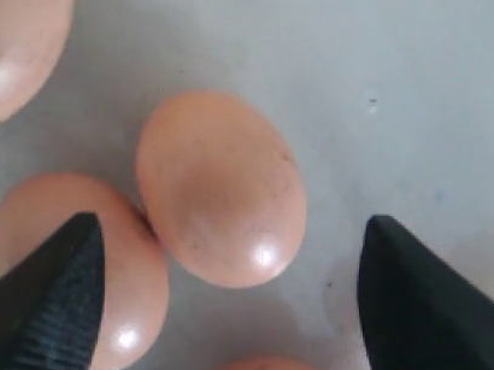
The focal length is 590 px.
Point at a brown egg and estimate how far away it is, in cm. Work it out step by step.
Pixel: (222, 188)
Endpoints: (190, 93), (254, 285)
Apparent span = sqrt((254 - 190)^2 + (285 - 93)^2) = 202 px
Physical span ≈ 5.1 cm
Depth = focal length * physical span / apparent span = 590 * 5.1 / 202 = 14.9 cm
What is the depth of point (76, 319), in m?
0.099
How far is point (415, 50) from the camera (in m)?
0.202
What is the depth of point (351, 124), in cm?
20.2
